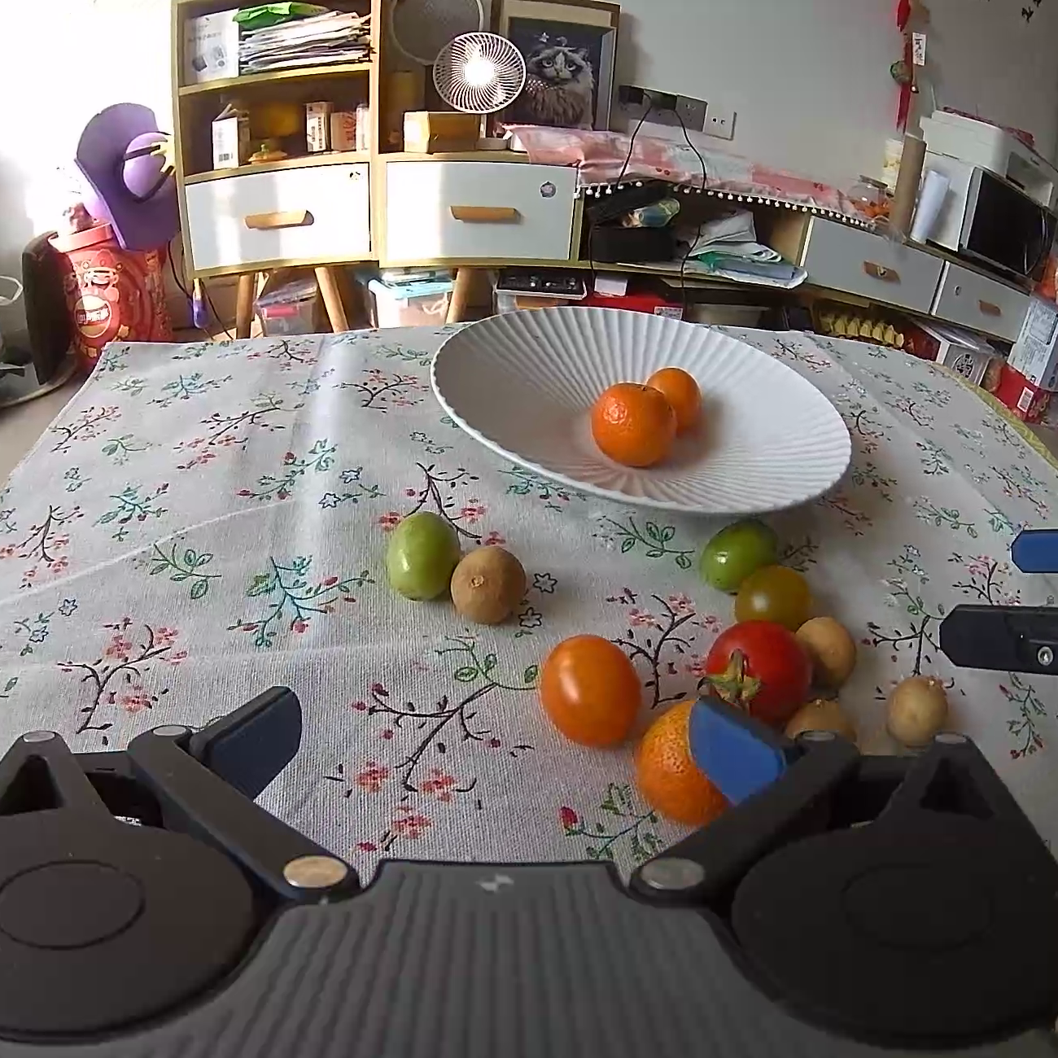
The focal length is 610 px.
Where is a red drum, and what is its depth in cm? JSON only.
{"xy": [111, 298], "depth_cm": 99.3}
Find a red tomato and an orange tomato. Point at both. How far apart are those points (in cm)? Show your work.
Red tomato: pixel (758, 668), depth ≈ 17.2 cm
Orange tomato: pixel (589, 690), depth ≈ 17.1 cm
Offset in the image plane ≈ 5.4 cm
Depth offset = 17.2 − 17.1 = 0.1 cm
Total distance = √(offset in the image plane² + depth offset²) = √(5.4² + 0.1²) = 5.4 cm
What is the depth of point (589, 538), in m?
0.251
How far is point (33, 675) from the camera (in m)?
0.178
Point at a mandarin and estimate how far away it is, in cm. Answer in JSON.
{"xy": [669, 774], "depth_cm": 15.0}
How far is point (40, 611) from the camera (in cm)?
20.1
